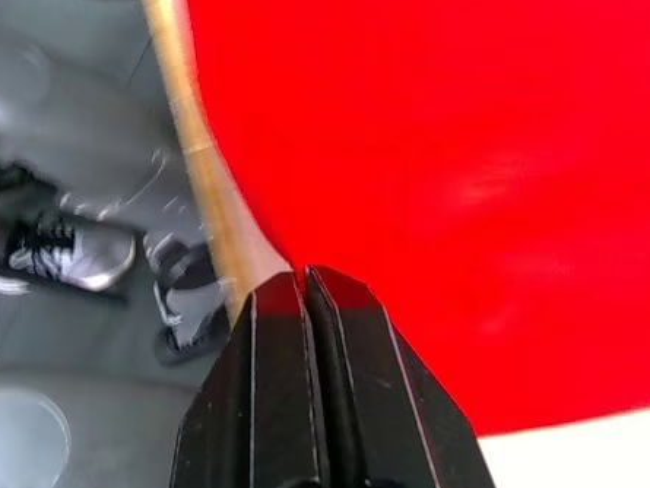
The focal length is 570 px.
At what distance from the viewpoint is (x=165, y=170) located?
1.582 ft

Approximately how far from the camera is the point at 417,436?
62mm

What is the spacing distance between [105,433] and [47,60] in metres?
0.27

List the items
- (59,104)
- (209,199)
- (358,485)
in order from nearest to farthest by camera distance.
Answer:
(358,485)
(209,199)
(59,104)

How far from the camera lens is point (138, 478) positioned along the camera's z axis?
0.29 metres

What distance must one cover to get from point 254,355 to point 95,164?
401 mm

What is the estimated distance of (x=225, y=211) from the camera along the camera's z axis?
155 mm

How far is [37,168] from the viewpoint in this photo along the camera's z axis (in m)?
0.39

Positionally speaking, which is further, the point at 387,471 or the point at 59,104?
the point at 59,104

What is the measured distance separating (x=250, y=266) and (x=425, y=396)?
0.282 ft

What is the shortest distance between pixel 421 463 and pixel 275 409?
0.02 metres

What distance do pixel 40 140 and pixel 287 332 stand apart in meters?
0.37

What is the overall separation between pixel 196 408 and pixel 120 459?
0.25m

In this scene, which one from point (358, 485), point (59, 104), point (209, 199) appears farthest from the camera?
point (59, 104)

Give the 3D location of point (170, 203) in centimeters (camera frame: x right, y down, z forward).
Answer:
(-14.3, -3.7, 51.7)

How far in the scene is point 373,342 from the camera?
0.235ft

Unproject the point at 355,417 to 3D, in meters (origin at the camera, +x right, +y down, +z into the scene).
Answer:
(0.003, 0.019, 0.063)

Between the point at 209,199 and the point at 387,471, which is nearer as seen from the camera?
the point at 387,471

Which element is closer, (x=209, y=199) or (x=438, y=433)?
(x=438, y=433)

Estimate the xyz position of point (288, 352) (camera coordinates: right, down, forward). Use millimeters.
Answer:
(-4, 13, 69)

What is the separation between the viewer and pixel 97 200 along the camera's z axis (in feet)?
1.50

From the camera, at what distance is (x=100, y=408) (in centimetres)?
28.6

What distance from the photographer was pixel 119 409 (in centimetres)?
29.7
